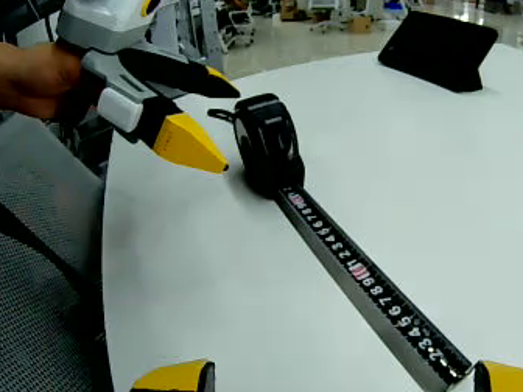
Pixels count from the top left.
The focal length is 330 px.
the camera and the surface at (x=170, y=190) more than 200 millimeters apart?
yes
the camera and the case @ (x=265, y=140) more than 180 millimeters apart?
yes
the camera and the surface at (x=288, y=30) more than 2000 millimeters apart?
yes
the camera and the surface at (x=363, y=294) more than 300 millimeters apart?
no
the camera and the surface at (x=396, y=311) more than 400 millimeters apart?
no
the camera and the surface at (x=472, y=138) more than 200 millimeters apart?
yes
